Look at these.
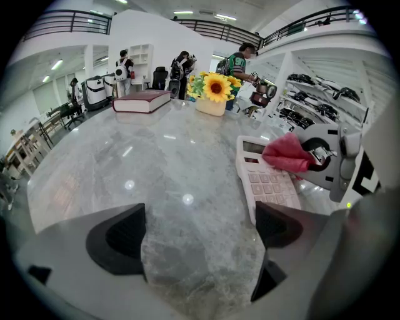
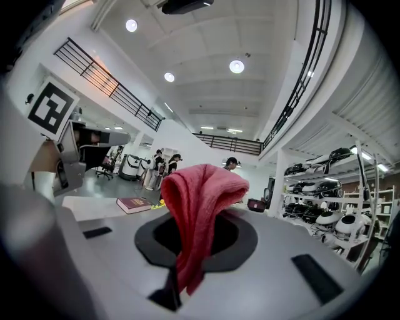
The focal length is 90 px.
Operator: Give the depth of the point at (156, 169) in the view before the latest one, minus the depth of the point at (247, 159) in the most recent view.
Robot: -4537mm
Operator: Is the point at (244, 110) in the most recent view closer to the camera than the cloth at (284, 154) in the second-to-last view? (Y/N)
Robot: N
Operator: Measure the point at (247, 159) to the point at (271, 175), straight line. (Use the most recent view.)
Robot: about 2007mm
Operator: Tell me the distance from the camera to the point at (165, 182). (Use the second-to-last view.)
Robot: about 121mm
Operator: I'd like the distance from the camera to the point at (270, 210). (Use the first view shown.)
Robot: about 70mm
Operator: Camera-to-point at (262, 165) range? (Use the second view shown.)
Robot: about 4197mm
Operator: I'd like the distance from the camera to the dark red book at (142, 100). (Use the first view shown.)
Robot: about 234mm
